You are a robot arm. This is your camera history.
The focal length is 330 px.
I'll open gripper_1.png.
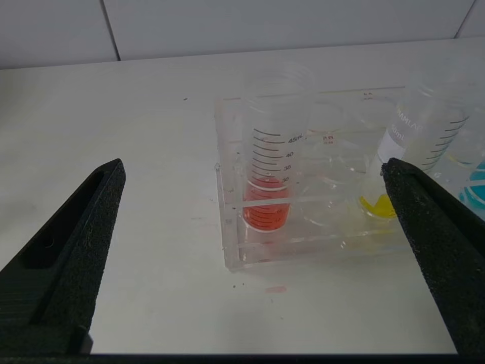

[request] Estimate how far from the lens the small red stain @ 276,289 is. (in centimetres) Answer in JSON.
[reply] {"value_cm": 21.1}
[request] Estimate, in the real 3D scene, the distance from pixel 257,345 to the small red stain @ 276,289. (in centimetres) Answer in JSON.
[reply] {"value_cm": 3.5}
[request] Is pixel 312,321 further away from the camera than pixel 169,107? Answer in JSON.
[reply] {"value": false}
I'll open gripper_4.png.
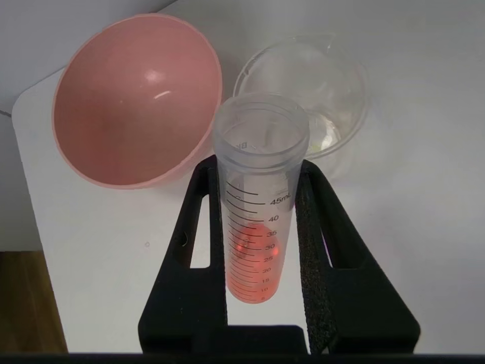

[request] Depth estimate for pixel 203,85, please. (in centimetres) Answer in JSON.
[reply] {"value_cm": 30.1}
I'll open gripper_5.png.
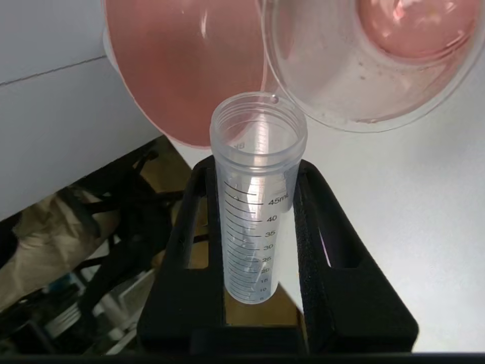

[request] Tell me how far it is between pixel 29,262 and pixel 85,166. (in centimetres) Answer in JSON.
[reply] {"value_cm": 50.4}
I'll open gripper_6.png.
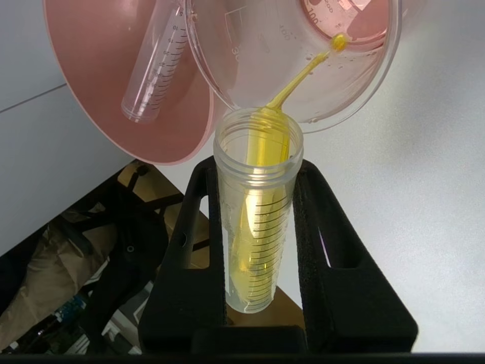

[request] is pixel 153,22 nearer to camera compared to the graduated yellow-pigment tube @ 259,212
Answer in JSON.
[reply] {"value": false}
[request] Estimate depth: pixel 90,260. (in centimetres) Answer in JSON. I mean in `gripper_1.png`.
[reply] {"value_cm": 8.6}
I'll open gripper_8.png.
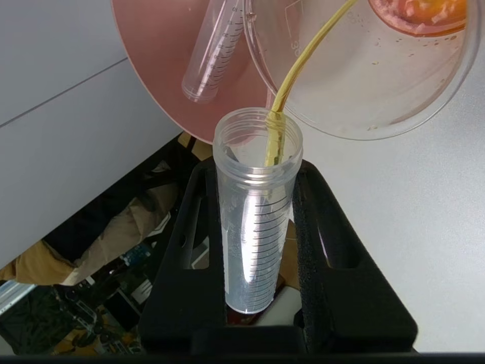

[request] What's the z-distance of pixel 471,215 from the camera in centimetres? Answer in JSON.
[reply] {"value_cm": 24.2}
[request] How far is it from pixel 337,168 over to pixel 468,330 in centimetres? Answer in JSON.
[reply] {"value_cm": 20.0}
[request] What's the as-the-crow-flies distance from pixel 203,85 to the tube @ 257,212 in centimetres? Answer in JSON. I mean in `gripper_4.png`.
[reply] {"value_cm": 21.3}
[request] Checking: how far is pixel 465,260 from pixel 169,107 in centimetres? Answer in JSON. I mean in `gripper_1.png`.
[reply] {"value_cm": 28.4}
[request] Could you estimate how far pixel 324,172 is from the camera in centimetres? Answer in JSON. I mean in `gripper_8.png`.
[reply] {"value_cm": 31.9}
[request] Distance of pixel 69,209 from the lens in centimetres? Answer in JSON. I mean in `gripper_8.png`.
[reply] {"value_cm": 66.4}
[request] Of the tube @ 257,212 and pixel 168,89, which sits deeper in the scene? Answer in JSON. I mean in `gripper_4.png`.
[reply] {"value": "pixel 168,89"}
